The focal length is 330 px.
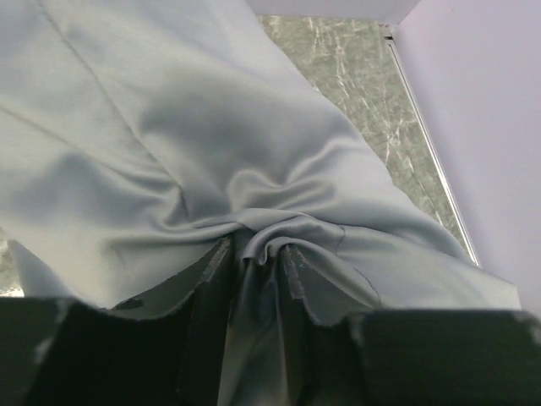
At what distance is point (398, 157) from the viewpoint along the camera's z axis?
0.58 metres

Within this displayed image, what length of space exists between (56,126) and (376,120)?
1.708 ft

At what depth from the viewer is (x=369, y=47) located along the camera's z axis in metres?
0.62

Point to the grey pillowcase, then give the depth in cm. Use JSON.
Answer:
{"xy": [170, 127], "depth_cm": 17.1}

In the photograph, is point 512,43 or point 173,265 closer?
point 173,265

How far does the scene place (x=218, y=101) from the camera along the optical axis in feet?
0.57

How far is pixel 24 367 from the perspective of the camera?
3.0 cm

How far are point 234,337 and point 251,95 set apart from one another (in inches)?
4.84

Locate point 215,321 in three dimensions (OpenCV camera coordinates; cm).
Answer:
(-1.7, 3.6, 10.1)

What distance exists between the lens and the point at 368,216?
0.542 feet

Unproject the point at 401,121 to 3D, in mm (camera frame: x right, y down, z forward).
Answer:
(243, -154, 606)

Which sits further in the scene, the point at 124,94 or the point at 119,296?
the point at 124,94

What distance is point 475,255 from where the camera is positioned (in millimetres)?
610

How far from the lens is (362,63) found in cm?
60.5

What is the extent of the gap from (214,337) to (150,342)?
0.05 meters

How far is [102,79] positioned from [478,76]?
2.036ft

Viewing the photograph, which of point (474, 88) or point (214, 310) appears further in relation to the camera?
point (474, 88)

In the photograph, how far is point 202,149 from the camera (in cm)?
17.0
